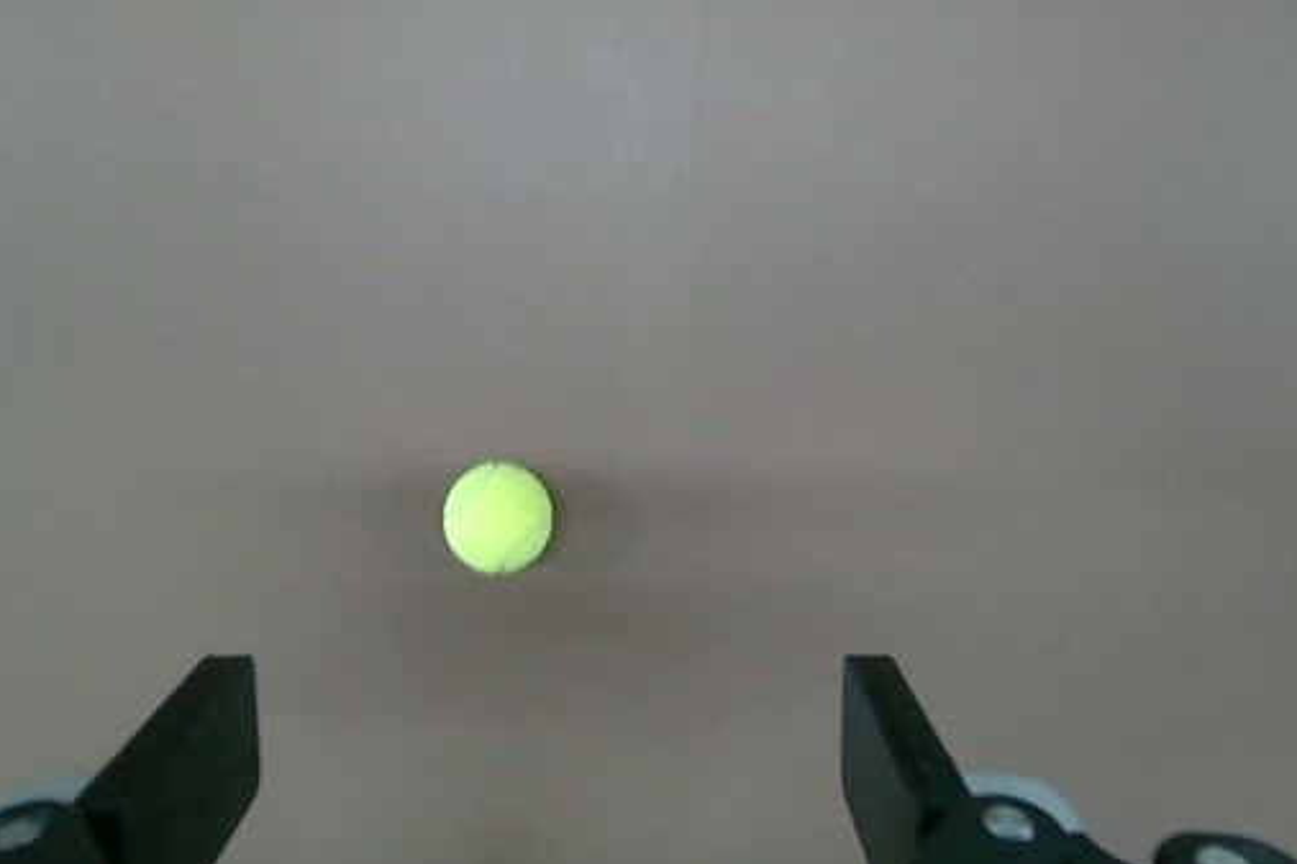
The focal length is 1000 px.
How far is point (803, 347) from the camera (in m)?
0.632
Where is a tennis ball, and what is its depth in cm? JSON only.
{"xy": [498, 519], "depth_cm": 58.9}
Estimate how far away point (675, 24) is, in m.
0.619
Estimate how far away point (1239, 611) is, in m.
0.640
